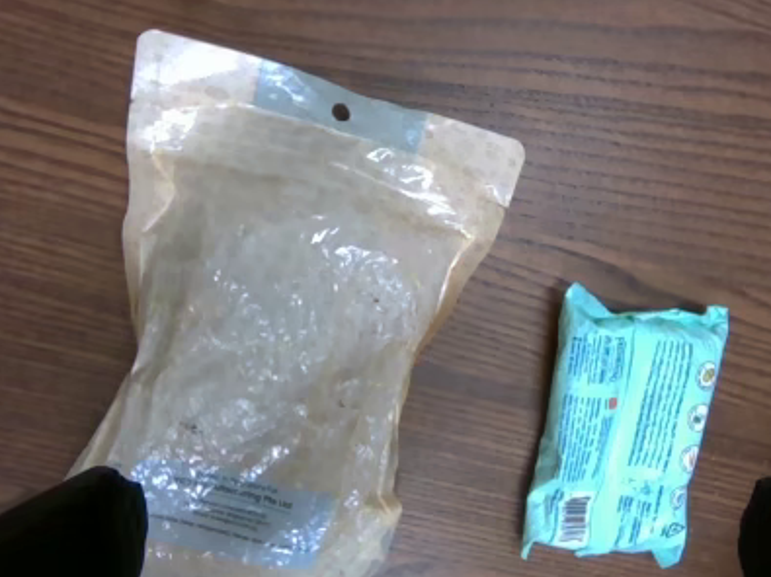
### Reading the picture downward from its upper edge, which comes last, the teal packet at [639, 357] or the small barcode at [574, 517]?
the small barcode

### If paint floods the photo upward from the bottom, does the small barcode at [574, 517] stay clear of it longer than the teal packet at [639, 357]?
no

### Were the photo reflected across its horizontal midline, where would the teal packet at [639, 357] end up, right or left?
right

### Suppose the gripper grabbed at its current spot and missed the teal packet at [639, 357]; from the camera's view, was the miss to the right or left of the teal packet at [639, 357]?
left

